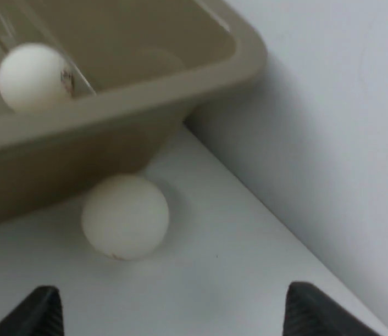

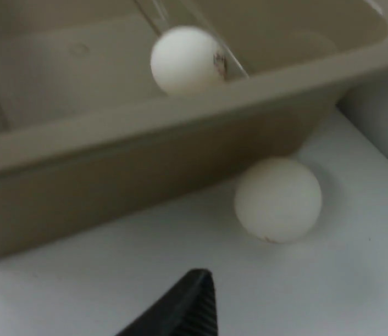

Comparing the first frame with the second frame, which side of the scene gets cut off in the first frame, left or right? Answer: left
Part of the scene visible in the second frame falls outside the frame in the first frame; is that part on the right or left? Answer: left
